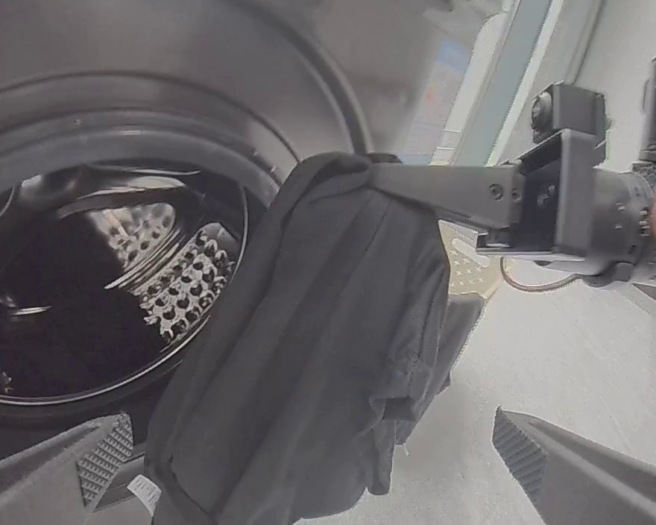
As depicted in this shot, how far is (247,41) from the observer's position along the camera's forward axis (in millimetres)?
173

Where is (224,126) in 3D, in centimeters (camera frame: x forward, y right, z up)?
(19.9, -5.7, 7.4)

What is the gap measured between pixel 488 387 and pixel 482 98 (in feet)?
4.708

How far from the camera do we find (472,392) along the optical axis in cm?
100.2

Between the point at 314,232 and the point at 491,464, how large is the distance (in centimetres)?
88.8

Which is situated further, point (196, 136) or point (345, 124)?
point (345, 124)

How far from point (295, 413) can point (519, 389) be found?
1.100m

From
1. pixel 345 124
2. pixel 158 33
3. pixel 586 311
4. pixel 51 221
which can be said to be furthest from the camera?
pixel 586 311

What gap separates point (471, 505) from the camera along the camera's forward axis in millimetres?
713

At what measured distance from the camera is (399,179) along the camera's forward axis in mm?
177

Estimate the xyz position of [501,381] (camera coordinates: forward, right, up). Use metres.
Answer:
(1.073, 0.507, -0.354)

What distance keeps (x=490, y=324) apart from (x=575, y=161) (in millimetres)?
1292

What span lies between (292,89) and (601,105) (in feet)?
0.553

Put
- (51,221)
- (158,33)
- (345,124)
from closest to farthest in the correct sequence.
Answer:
(158,33) → (345,124) → (51,221)

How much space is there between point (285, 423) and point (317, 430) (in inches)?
0.71

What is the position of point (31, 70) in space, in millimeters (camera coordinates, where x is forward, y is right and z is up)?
(117, -118, 75)

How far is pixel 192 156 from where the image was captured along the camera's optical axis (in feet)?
0.624

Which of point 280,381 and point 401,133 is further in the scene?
point 401,133

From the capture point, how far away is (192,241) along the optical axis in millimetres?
587

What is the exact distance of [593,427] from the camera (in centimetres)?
100.5

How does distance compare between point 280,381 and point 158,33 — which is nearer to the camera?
point 158,33

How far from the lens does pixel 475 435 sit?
87.4 cm

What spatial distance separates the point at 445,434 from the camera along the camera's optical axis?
2.807 feet
